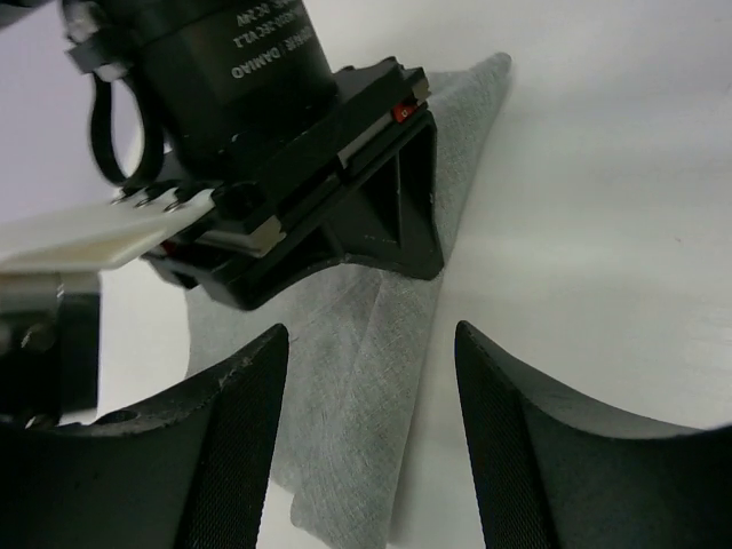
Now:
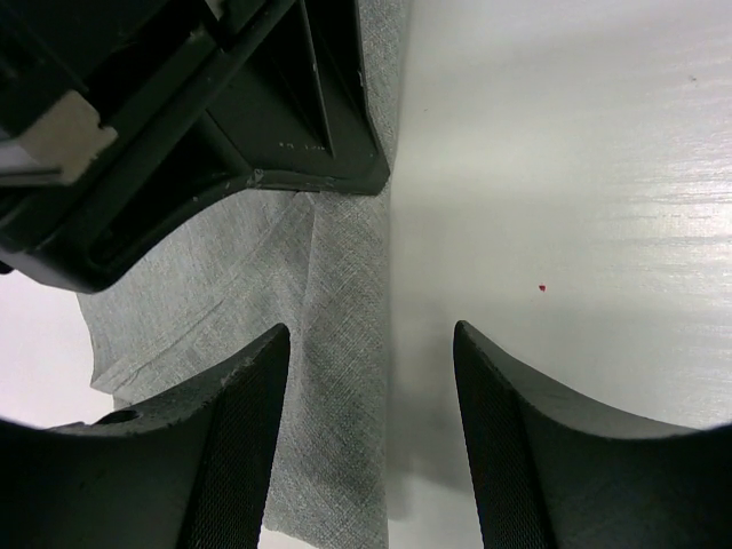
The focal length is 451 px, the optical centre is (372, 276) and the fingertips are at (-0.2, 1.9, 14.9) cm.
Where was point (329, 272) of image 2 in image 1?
[382, 331]
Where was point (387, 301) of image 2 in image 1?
[422, 362]
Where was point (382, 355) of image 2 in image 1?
[410, 403]
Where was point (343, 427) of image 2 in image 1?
[368, 451]
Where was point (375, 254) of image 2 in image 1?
[419, 325]
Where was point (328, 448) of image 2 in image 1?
[353, 466]
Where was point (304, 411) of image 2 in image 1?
[341, 433]
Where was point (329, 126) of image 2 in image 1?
[402, 228]
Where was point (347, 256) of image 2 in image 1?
[397, 322]
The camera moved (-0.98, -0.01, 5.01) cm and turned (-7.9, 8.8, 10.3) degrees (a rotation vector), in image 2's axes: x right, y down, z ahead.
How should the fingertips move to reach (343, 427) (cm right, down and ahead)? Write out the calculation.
Match in image 1: (368, 451)
Lens distortion: small
With the camera's turn undone = (368, 451) rotated by (7.9, -8.8, -10.3) degrees = (325, 388)
Shift in y = 388 − 427 = -39 px
Pixels from centre = 388 − 276 = 112 px
Depth = (focal length × move down − pixels from centre × move ahead) ÷ shift = (451 × (-0.01) − 112 × 5.01) ÷ (-39) = (-4.51 − 561.12) ÷ (-39) = -565.63 ÷ (-39) = 14.5 cm
Right of the camera = (x − centre x) × depth ÷ focal length = (343 − 372) × 14.5 ÷ 451 = -0.9 cm
Down from the camera = (y − centre y) × depth ÷ focal length = (427 − 276) × 14.5 ÷ 451 = 4.9 cm
From the fingertips = (right, down, depth) − fingertips = (-0.9, 4.9, 14.5) − (-0.2, 1.9, 14.9) = (-0.7, 3.0, -0.4) cm
Between the fingers? maybe
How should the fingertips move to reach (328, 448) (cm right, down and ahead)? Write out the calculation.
Match in image 1: (353, 466)
Lens distortion: small
With the camera's turn undone = (353, 466) rotated by (7.9, -8.8, -10.3) degrees = (313, 405)
Shift in y = 405 − 448 = -43 px
Pixels from centre = 405 − 276 = 129 px
Depth = (focal length × move down − pixels from centre × move ahead) ÷ shift = (451 × (-0.01) − 129 × 5.01) ÷ (-43) = (-4.51 − 646.29) ÷ (-43) = -650.8 ÷ (-43) = 15.1 cm
Right of the camera = (x − centre x) × depth ÷ focal length = (328 − 372) × 15.1 ÷ 451 = -1.5 cm
Down from the camera = (y − centre y) × depth ÷ focal length = (448 − 276) × 15.1 ÷ 451 = 5.8 cm
From the fingertips = (right, down, depth) − fingertips = (-1.5, 5.8, 15.1) − (-0.2, 1.9, 14.9) = (-1.3, 3.9, 0.2) cm
Between the fingers? no
